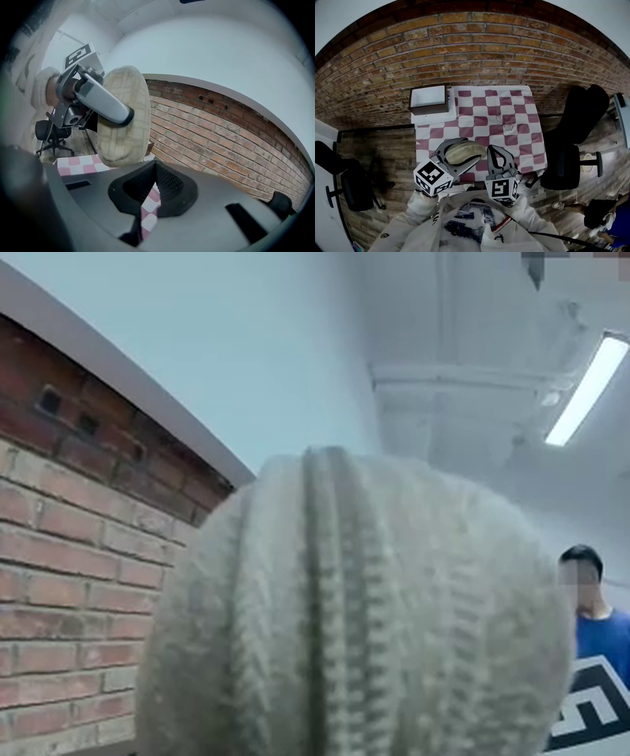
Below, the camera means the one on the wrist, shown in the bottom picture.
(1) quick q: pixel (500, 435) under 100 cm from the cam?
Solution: no
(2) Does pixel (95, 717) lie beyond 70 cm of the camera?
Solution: no
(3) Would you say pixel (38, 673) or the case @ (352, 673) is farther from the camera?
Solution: pixel (38, 673)
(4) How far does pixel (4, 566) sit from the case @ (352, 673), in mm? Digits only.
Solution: 500
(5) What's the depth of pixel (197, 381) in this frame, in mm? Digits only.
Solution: 497
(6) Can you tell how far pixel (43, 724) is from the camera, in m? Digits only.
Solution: 0.266
